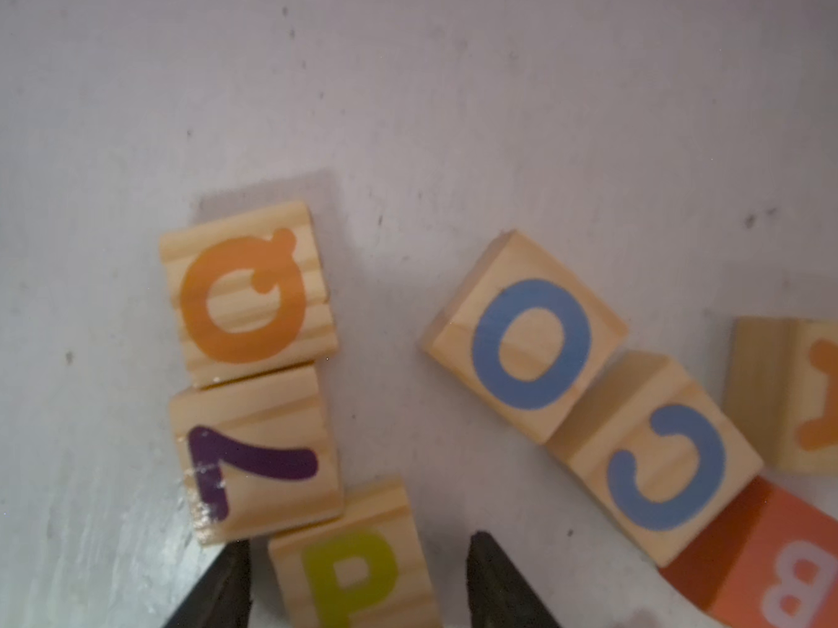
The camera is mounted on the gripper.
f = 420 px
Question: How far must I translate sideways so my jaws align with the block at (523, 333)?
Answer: 3.1 cm right.

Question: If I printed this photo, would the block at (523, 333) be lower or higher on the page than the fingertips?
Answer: Higher.

